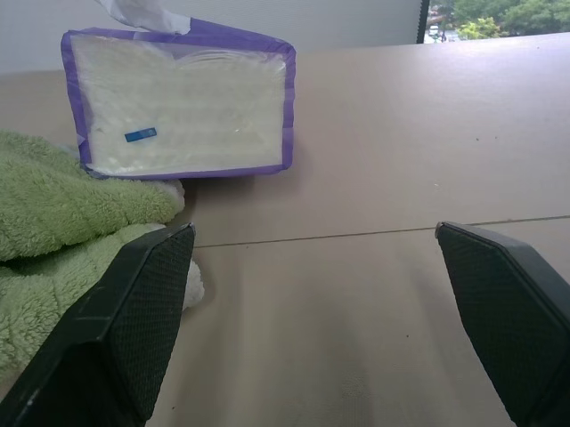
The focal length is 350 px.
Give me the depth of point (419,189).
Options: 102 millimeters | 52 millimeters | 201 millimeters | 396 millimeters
201 millimeters

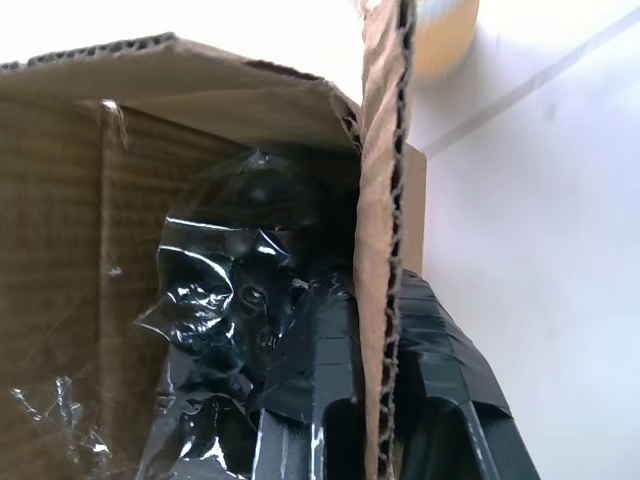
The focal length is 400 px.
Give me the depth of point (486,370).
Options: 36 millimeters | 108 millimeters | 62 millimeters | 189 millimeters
62 millimeters

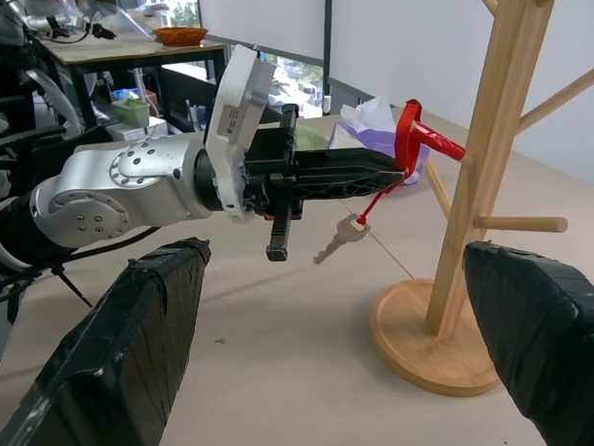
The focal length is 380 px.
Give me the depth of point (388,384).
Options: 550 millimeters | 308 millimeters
308 millimeters

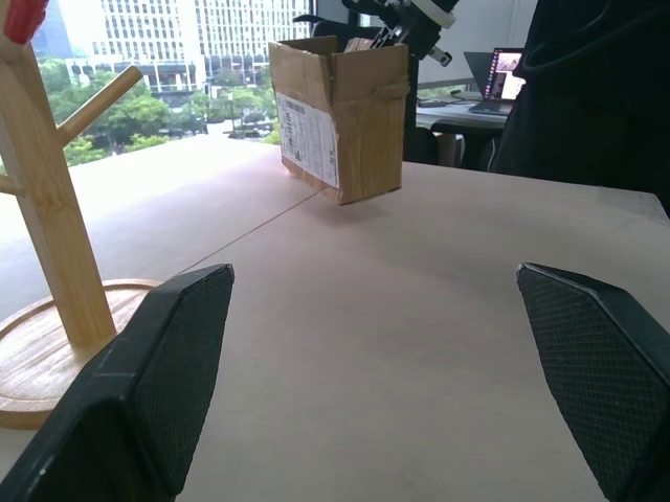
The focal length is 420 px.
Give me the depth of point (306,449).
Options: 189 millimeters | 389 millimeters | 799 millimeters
189 millimeters

